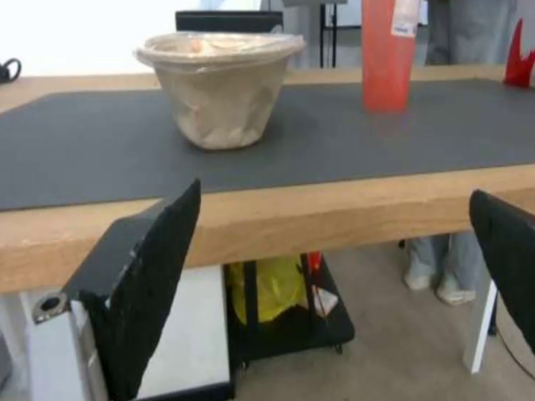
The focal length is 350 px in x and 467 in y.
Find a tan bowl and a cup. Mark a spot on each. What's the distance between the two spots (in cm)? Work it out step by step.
Tan bowl: at (221, 87), depth ≈ 26.1 cm
Cup: at (390, 29), depth ≈ 39.4 cm
Gap across the image ≈ 17.8 cm
Depth gap = 39.4 - 26.1 = 13.3 cm
Total distance = sqrt(gap across the image^2 + depth gap^2) = sqrt(17.8^2 + 13.3^2) = 22.2 cm
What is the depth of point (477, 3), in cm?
104.8
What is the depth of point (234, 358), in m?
1.06
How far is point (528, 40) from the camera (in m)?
0.57
